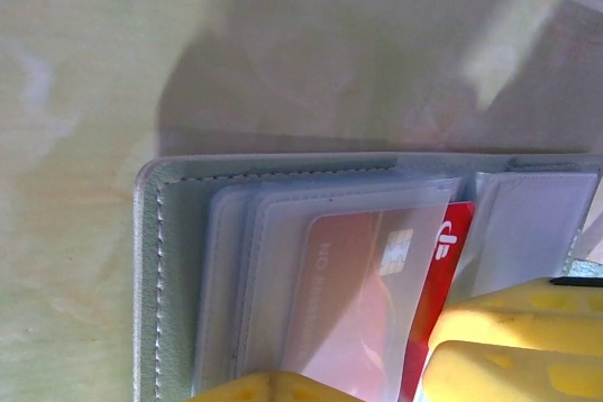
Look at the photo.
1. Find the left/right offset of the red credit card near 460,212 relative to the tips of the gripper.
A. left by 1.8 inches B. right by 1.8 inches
B
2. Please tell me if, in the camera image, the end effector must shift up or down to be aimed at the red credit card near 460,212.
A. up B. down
A
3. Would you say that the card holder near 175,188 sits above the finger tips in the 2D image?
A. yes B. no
A
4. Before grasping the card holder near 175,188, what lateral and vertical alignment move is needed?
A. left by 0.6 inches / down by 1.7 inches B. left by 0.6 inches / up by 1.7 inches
B
